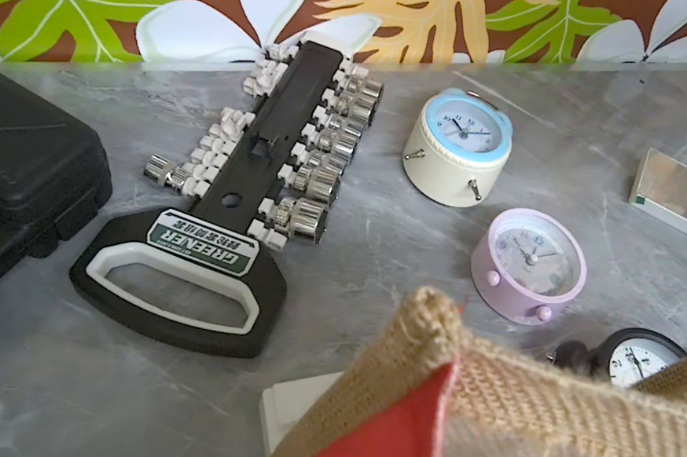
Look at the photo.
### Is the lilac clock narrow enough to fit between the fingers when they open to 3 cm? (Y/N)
N

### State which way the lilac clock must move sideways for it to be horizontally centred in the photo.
left

